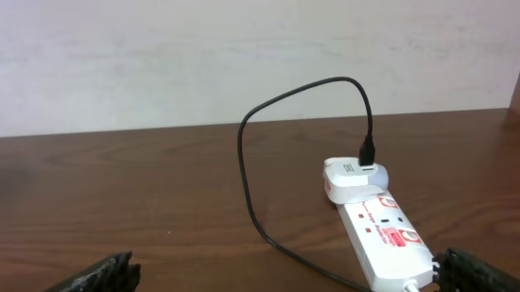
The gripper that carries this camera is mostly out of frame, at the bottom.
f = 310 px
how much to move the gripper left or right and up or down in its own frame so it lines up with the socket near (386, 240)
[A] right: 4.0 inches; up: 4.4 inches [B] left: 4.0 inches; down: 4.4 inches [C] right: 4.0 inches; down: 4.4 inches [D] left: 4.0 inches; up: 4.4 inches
C
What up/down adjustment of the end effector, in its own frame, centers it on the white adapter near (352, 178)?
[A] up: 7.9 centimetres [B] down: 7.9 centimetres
B
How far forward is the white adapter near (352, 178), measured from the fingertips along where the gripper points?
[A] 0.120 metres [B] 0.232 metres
B
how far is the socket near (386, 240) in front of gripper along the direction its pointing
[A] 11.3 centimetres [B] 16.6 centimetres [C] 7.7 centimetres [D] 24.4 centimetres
B
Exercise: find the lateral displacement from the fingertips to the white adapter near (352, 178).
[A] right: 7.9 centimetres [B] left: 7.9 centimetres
A
